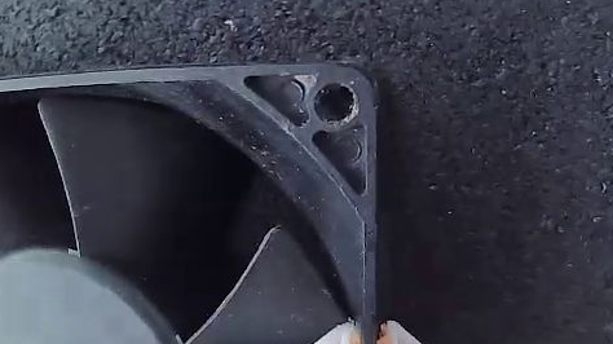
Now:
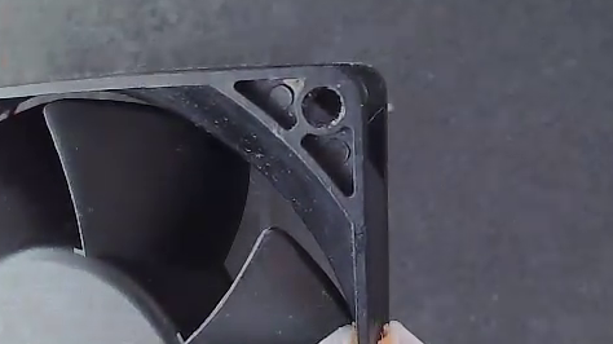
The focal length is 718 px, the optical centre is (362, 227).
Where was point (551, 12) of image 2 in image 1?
out of view
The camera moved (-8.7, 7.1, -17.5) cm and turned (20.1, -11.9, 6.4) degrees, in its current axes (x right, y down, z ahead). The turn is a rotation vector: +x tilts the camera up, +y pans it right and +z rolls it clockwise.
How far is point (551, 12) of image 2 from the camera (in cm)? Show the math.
In image 1: out of view, so can't triangulate
Depth ≈ 29.8 cm
